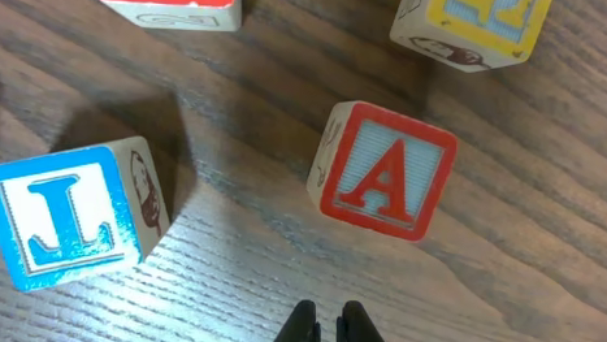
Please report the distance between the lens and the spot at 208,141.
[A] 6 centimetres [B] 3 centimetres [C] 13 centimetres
C
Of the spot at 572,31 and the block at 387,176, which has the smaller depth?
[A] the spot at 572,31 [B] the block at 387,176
B
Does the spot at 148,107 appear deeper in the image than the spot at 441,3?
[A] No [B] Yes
B
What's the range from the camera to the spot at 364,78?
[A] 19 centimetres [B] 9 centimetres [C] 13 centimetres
C
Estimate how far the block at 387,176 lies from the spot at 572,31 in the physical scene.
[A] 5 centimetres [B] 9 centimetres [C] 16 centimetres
B
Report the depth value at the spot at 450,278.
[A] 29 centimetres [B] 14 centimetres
B
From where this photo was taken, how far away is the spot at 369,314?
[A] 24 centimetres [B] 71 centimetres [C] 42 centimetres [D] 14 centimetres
D
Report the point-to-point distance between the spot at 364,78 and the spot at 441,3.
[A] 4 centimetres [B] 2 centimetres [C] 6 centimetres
A
